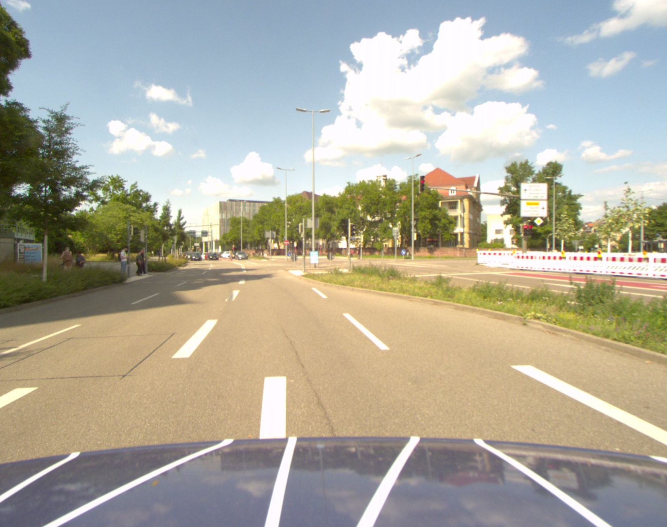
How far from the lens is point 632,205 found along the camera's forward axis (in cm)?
2663

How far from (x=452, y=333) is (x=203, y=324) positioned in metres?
5.33

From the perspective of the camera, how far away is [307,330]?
291 inches

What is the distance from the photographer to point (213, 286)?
54.3 ft

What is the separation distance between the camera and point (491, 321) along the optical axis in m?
7.94

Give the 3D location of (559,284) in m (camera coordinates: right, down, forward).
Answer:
(9.25, 0.86, 16.30)

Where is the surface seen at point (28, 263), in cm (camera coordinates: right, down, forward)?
(-2008, 2, 2159)

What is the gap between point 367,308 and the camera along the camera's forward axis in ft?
32.5

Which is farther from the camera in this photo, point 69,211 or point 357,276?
point 357,276

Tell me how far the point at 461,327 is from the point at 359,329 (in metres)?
2.06

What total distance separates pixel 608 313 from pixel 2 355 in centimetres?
1081

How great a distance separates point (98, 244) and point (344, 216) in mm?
43552

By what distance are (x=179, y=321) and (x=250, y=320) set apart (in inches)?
68.2

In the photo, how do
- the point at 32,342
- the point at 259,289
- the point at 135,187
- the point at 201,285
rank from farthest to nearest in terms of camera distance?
the point at 135,187 → the point at 201,285 → the point at 259,289 → the point at 32,342

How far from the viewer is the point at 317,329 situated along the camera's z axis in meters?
7.50

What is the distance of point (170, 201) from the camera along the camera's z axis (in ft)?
100

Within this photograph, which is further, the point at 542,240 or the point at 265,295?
the point at 542,240

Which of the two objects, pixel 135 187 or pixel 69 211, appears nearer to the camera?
pixel 69 211

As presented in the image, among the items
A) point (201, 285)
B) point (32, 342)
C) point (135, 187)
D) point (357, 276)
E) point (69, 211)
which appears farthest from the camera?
point (135, 187)

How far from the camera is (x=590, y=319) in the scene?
7716mm

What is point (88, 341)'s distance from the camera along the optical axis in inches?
260

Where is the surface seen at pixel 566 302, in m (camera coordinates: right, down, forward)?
(5.21, 0.87, 8.93)

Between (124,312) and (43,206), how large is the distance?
5700 millimetres
